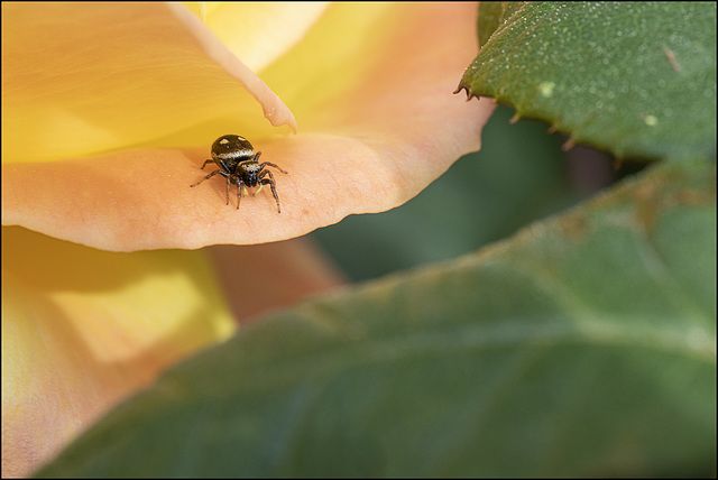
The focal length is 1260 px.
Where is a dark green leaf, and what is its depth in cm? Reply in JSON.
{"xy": [467, 359], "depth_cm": 5.6}
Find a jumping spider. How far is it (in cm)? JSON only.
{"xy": [240, 166], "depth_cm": 7.8}
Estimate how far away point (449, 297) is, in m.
0.056
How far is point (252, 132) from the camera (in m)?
0.079
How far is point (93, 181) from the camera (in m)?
0.071
